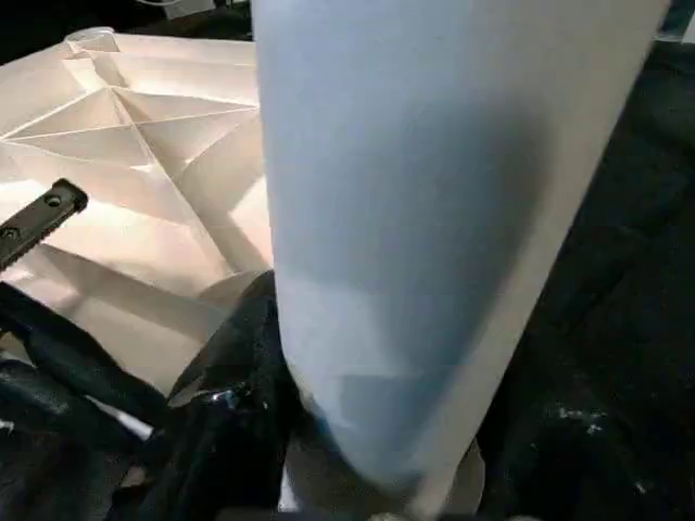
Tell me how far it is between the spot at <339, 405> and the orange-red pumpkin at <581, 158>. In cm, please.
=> The camera can't see the orange-red pumpkin from here.
I want to know how far the spot at <232, 352> is from the round white corner socket at <327, 478>. In cm, please.
=> They're about 3.2 cm apart.
Between the spot at <576, 375> and the spot at <27, 447>, which is at greater depth?
=> The spot at <27, 447> is further away.
Give me the direct distance from the spot at <481, 267> to the spot at <276, 339>. In cm, please.
=> Roughly 3.8 cm.
